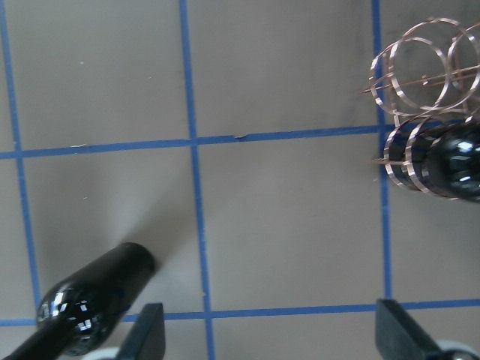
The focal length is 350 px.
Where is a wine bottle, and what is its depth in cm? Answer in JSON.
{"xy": [80, 310], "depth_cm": 29.6}
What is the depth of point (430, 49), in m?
0.424
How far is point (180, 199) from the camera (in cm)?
45.7
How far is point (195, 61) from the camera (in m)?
0.440
